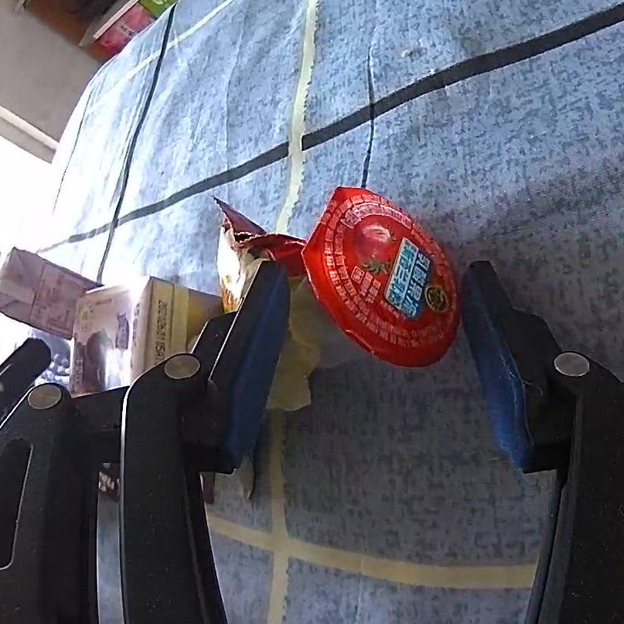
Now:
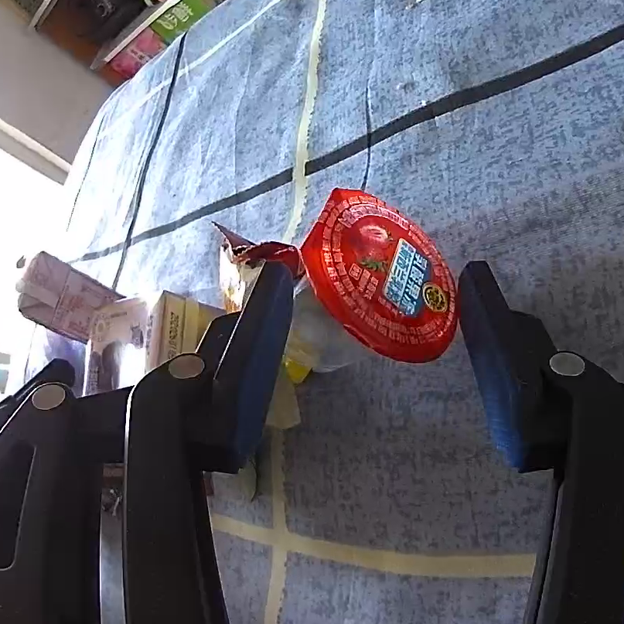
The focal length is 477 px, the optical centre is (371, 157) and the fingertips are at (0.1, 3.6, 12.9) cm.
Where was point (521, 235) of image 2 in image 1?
[546, 217]
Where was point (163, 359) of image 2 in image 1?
[153, 352]
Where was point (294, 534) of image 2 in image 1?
[295, 539]
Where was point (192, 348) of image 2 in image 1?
[186, 344]
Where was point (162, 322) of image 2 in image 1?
[149, 311]
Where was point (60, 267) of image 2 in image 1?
[35, 261]
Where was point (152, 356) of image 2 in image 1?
[139, 347]
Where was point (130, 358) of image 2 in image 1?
[115, 349]
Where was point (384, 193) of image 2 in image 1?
[390, 170]
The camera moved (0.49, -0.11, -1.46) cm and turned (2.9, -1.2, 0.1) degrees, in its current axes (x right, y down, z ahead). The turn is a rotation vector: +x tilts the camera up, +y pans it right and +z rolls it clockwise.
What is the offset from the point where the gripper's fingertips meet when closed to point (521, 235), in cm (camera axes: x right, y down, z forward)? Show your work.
In image 1: (546, 217)
Lens distortion: small
Without the rotation = (546, 217) rotated by (-2.9, 1.2, -0.1) degrees = (559, 242)
Disparity in x = 559 - 521 = 38 px
Pixels from centre = 559 - 371 = 188 px
Depth = (focal length * move right - pixels from centre * move ahead) / disparity = (477 * 0.49 - 188 * (-1.46)) / 38 = (233.73 - (-274.48)) / 38 = 508.21 / 38 = 13.4 cm
Right of the camera ~ 4.4 cm
Down from the camera ~ 2.3 cm
Offset = (right, down, depth) - fingertips = (4.4, 2.3, 13.4) - (0.1, 3.6, 12.9) = (4.3, -1.3, 0.5) cm
Between the fingers? maybe
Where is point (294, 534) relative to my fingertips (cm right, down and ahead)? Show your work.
In image 1: (295, 539)
Lens distortion: large, but it mostly cancels out here
Without the rotation = (295, 539) rotated by (-2.9, 1.2, -0.1) degrees = (303, 579)
Disparity in y = 579 - 534 = 45 px
Pixels from centre = 579 - 157 = 422 px
Depth = (focal length * move down - pixels from centre * move ahead) / disparity = (477 * (-0.11) - 422 * (-1.46)) / 45 = (-52.47 - (-616.12)) / 45 = 563.65 / 45 = 12.5 cm
Right of the camera ~ -2.7 cm
Down from the camera ~ 13.0 cm
Offset = (right, down, depth) - fingertips = (-2.7, 13.0, 12.5) - (0.1, 3.6, 12.9) = (-2.8, 9.4, -0.4) cm
Between the fingers? no
